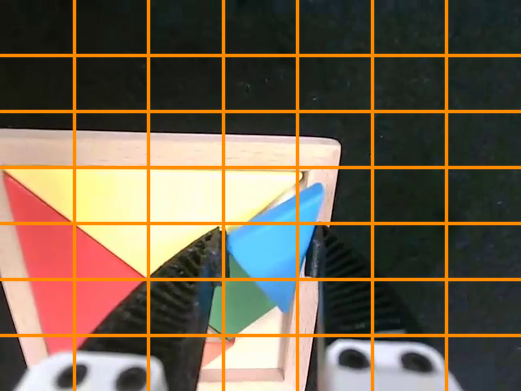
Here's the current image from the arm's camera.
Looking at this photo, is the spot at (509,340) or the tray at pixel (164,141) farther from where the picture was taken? the spot at (509,340)
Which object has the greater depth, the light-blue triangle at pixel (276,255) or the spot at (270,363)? the spot at (270,363)
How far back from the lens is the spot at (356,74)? 125 millimeters
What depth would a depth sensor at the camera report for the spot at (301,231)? 119 millimeters
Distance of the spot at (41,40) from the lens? 111 millimeters
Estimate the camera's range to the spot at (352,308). 92 millimeters
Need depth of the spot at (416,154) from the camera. 140 millimeters
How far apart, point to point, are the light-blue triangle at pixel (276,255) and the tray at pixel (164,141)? 53 millimeters
